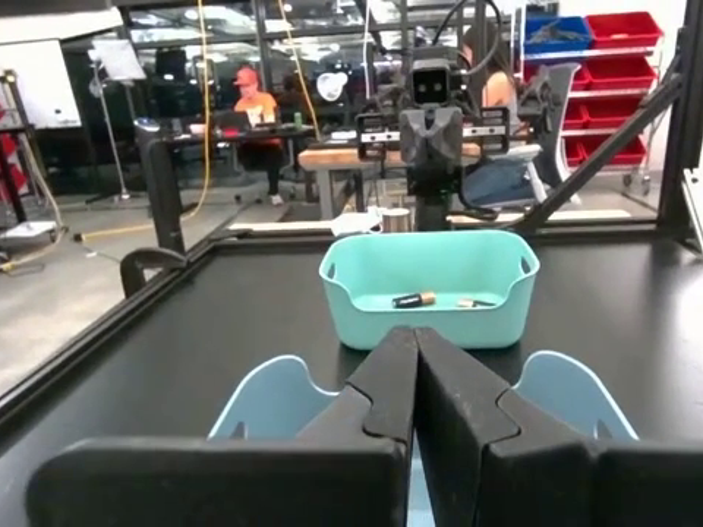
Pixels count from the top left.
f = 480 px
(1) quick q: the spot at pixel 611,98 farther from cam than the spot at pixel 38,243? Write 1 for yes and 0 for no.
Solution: 0
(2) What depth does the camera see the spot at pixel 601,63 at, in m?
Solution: 3.23 m.
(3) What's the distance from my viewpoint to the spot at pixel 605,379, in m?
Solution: 0.39 m.
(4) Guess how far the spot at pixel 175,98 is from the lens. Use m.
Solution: 3.94 m.
